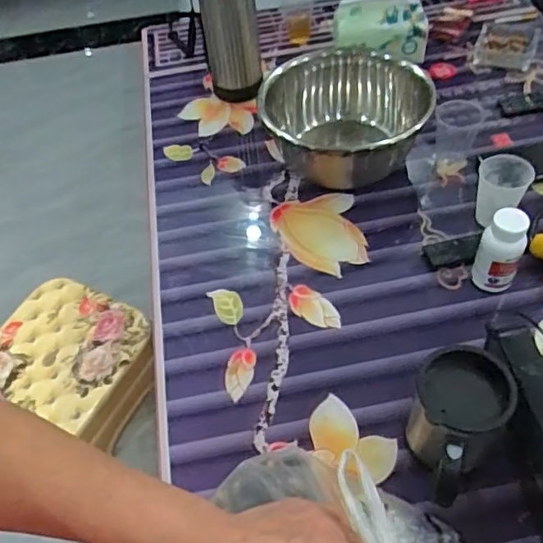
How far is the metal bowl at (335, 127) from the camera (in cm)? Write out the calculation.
Opposite edges: (257, 112), (434, 112)
Actual size ≈ 26.9 cm
Size in the image = 434 - 257 = 177 px
Focal length ≈ 560 px
Depth = focal length * actual size / size in the image = 560 * 26.9 / 177 = 85.1 cm
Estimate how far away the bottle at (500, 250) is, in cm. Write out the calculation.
Opposite edges: (516, 207), (487, 292)
Actual size ≈ 10.7 cm
Size in the image = sqrt((516 - 487)^2 + (292 - 207)^2) = 90 px
Depth = focal length * actual size / size in the image = 560 * 10.7 / 90 = 66.6 cm
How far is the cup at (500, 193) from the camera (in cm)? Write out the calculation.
Opposite edges: (486, 157), (486, 227)
Actual size ≈ 9.4 cm
Size in the image = 227 - 157 = 70 px
Depth = focal length * actual size / size in the image = 560 * 9.4 / 70 = 75.2 cm
